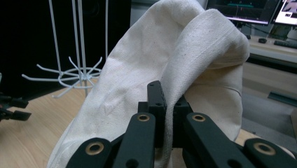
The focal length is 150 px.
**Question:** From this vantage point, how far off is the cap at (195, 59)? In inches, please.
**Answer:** 3.5 inches

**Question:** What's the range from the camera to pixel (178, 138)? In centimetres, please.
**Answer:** 8.4 centimetres

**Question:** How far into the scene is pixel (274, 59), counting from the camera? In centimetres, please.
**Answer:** 107.0 centimetres

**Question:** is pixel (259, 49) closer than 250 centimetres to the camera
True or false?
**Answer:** true

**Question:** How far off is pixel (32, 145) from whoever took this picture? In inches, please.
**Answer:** 15.8 inches

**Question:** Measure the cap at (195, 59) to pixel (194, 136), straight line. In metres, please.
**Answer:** 0.045 metres

